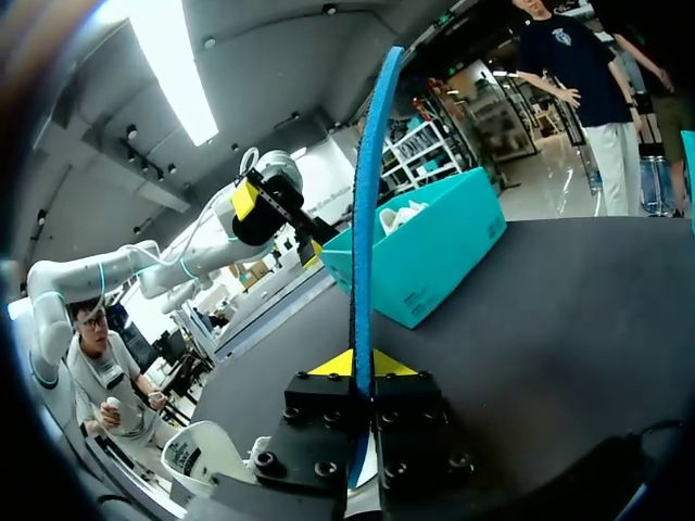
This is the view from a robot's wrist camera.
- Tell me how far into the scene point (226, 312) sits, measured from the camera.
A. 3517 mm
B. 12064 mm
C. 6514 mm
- A
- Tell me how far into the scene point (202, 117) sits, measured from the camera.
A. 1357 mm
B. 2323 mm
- A
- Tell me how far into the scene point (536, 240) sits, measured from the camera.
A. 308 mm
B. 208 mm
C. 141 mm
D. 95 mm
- A
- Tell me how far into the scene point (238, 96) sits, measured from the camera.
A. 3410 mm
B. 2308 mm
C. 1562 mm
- B
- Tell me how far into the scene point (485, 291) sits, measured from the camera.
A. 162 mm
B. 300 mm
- B
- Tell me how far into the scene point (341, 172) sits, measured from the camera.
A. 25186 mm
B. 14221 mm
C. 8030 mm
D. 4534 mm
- D
